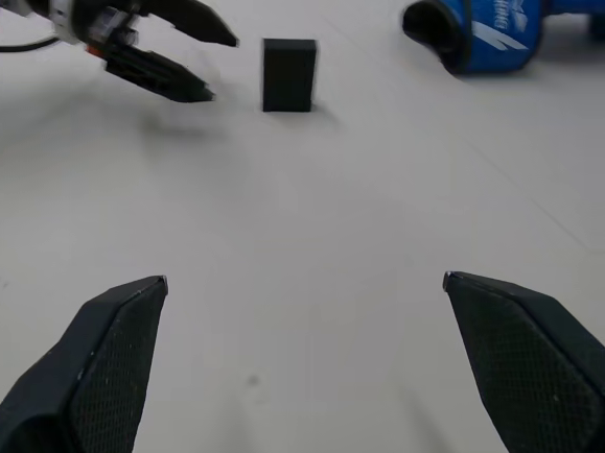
Looking through the camera, the box is about 12.5 inches away.
A gripper closing on the box needs an opening of about 1.6 inches.
